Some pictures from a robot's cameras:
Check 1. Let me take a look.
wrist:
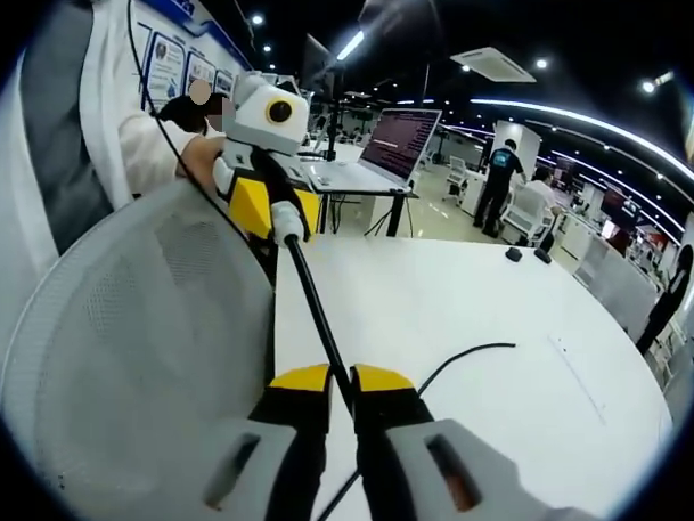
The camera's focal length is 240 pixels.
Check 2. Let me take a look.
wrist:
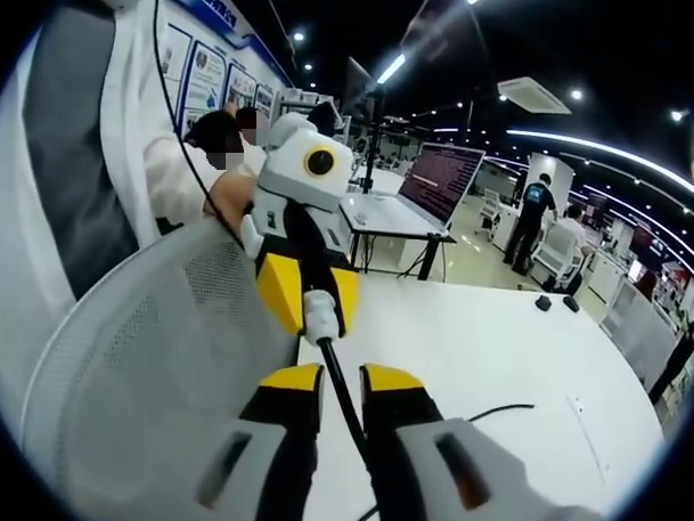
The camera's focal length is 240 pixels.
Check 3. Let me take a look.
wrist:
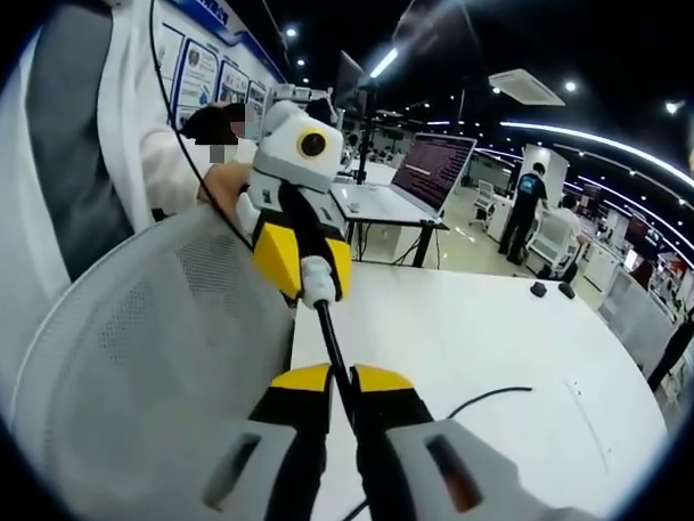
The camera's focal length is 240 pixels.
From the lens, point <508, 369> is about 35.6 cm away.
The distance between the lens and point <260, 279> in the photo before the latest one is 14.5 cm.
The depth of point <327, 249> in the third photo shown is 16.4 cm.
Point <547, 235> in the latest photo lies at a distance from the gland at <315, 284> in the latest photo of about 287.2 cm.
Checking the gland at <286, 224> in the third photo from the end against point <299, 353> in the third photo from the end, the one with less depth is the gland at <286, 224> in the third photo from the end.
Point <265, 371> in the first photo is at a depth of 29.8 cm.
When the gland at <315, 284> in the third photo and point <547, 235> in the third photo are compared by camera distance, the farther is point <547, 235> in the third photo.
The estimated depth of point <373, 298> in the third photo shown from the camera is 51.4 cm.
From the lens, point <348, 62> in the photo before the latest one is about 99.3 cm away.
